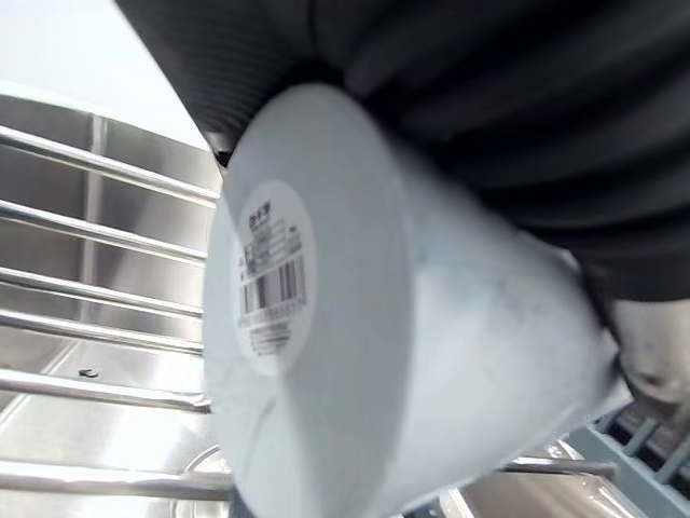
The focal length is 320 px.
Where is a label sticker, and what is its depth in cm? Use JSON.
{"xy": [274, 261], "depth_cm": 7.1}
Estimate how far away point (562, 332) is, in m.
0.064
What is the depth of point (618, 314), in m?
0.062
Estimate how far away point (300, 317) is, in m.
0.064
